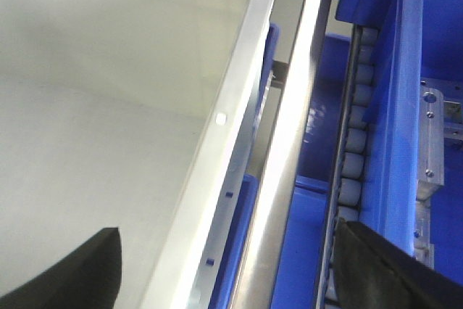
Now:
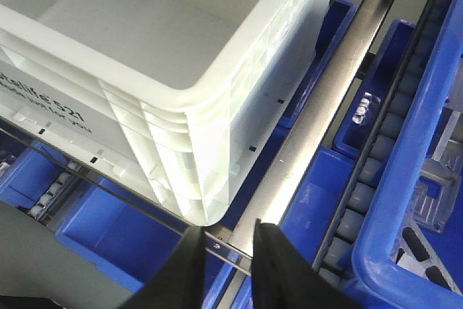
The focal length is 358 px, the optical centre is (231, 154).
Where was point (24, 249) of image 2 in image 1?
out of view
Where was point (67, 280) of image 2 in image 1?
out of view
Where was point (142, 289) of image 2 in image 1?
on the gripper
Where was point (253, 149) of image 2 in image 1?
[214, 264]
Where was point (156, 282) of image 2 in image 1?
on the gripper
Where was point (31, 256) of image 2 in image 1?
out of view
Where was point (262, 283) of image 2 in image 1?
on the gripper
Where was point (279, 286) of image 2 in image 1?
on the gripper
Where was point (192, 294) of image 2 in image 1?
on the gripper
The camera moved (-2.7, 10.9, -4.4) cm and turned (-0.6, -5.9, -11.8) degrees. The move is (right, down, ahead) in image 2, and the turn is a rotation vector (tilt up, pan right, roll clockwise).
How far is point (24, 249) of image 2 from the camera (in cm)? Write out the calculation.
Same point in image 1: out of view, so can't triangulate
Depth ≈ 118.1 cm
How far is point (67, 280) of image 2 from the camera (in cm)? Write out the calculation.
Same point in image 1: out of view, so can't triangulate
Depth ≈ 113.5 cm
